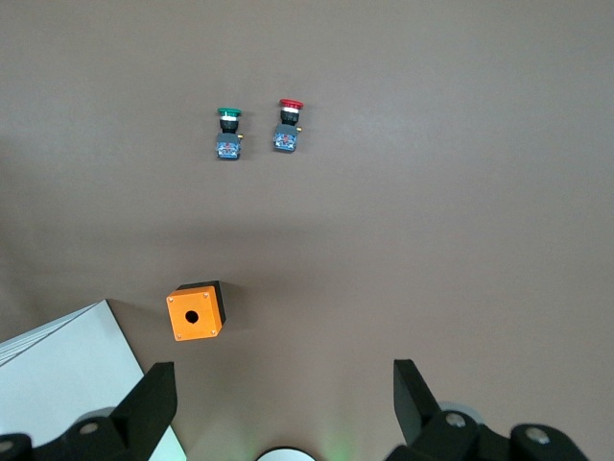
The point at <240, 376> from the red button at <290, 126>, distance in cm? 46.2
Guess how far the point at <197, 82> is from the lens. In cm, please. 60.6
The red button at <290, 126> is how far from the camera in cm? 59.2
How far is the point at <322, 195> from where the picture was taken in cm? 63.3
I want to know how far the point at <281, 211> is from the camera. In cm, please. 63.9
Say the depth of the point at <240, 376>. In cm, please. 69.6
